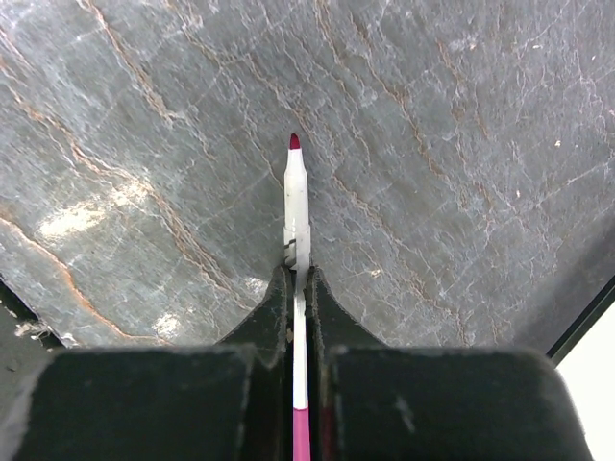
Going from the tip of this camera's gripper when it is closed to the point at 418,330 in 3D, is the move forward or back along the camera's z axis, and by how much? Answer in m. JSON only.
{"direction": "forward", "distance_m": 0.039}

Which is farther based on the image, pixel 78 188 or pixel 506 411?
pixel 78 188

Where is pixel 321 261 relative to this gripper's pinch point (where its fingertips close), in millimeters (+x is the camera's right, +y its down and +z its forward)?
(9, -6, 6)

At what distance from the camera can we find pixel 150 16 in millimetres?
104

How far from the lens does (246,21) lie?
11.1 centimetres

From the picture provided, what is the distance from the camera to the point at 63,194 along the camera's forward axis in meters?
0.118

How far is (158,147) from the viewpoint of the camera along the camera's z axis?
0.119 m

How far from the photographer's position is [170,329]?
151 mm

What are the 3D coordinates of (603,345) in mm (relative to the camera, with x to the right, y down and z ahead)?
(143, 55, 178)

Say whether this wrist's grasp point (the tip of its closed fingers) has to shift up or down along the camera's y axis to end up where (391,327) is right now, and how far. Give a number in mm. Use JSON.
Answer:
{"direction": "down", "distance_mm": 28}

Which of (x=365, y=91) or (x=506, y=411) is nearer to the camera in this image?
(x=506, y=411)

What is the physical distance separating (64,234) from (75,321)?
0.036m

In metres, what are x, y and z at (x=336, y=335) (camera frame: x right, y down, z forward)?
(0.007, 0.024, 0.087)

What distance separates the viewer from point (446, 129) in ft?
0.471

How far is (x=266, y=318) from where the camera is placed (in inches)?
3.85

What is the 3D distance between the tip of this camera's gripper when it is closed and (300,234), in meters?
0.020

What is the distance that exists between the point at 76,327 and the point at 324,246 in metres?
0.099

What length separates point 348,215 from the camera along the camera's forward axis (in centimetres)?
14.9

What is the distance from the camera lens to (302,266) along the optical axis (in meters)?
0.143

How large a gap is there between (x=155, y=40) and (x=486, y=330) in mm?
203

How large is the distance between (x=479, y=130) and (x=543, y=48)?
36 mm

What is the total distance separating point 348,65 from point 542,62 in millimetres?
79

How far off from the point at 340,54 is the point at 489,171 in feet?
0.269

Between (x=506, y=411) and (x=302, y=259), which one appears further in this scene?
(x=302, y=259)

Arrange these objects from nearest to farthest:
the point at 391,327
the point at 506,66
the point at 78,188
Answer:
the point at 78,188 → the point at 506,66 → the point at 391,327

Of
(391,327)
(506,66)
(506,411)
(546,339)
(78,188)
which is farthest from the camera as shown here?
(546,339)

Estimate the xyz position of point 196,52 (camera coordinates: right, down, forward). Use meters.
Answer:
(-0.032, -0.053, 0.111)
